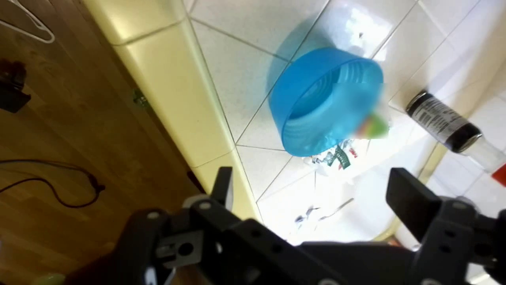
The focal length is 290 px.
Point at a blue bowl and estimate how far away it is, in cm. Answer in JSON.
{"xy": [324, 97], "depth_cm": 33.8}
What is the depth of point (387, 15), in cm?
29.2
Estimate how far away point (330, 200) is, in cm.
60.9
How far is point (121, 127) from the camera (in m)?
1.331
